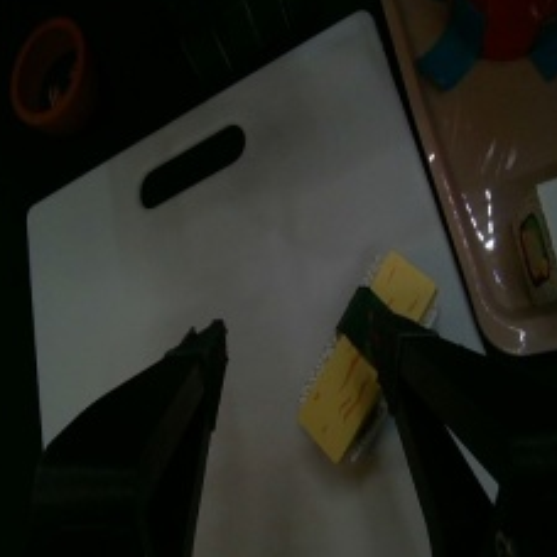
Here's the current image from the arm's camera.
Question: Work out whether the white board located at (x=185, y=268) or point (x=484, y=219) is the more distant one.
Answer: The white board located at (x=185, y=268).

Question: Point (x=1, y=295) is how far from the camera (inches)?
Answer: 11.3 in.

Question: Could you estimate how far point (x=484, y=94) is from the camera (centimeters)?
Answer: 21.4 cm.

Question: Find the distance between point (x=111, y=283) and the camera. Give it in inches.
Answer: 10.3 in.

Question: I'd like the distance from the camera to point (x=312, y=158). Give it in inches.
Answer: 9.3 in.

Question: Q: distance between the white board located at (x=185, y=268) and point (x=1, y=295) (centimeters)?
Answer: 15.6 cm.

